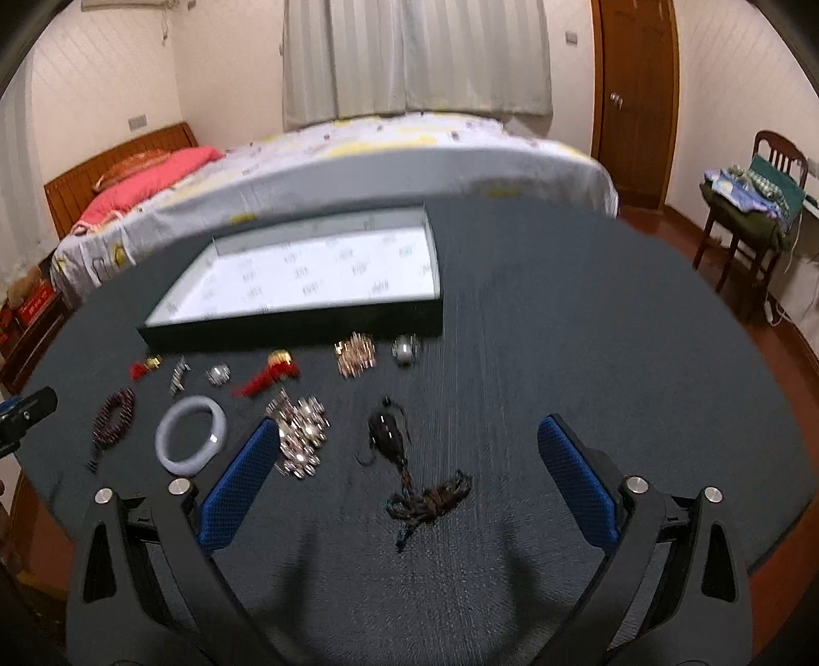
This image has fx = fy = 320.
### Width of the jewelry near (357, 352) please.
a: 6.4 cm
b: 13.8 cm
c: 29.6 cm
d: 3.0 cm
d: 3.0 cm

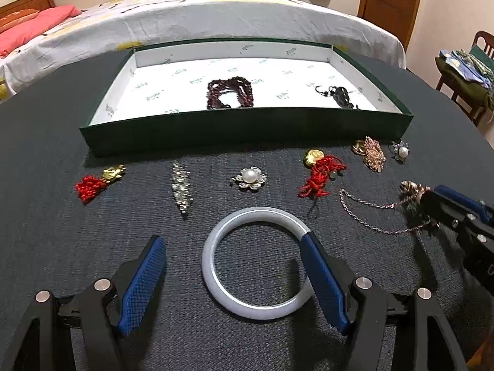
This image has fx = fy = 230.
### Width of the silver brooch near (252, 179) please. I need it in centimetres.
2.0 cm

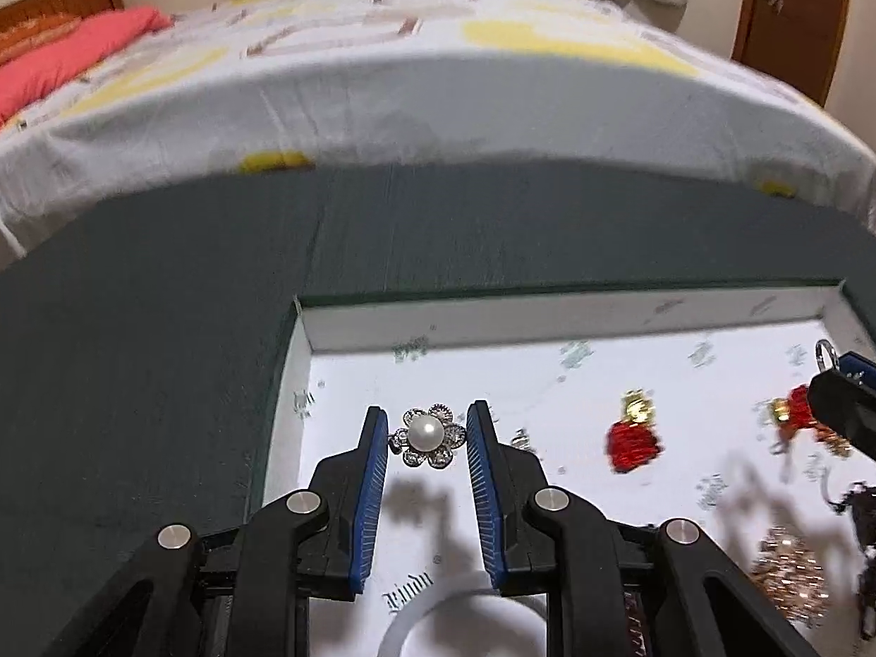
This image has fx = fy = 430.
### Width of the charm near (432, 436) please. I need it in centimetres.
1.9 cm

